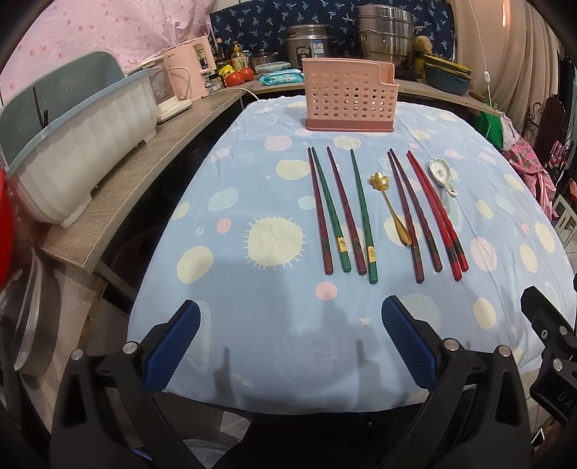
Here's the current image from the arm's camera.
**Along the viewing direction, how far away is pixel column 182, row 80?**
Pixel column 182, row 80 sits about 574 millimeters away.

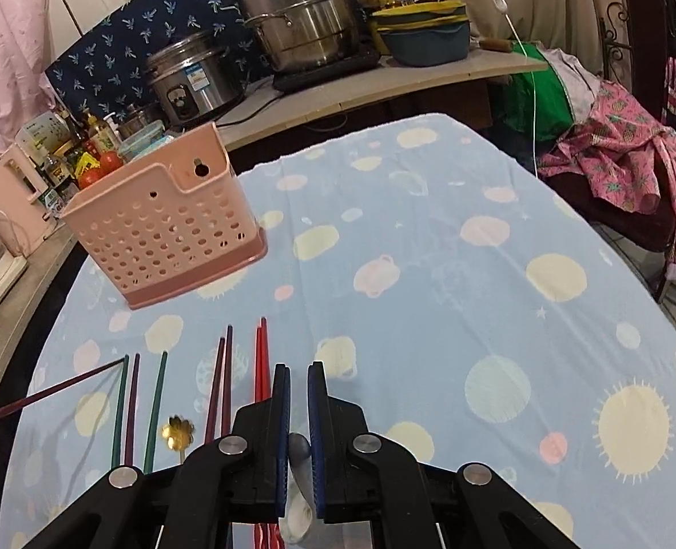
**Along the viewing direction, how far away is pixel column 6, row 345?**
Pixel column 6, row 345 sits about 345 millimeters away.

